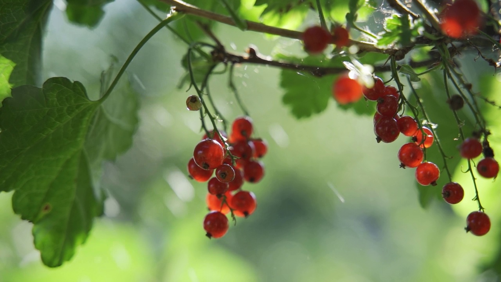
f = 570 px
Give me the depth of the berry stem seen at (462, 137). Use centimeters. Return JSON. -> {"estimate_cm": 17.6}
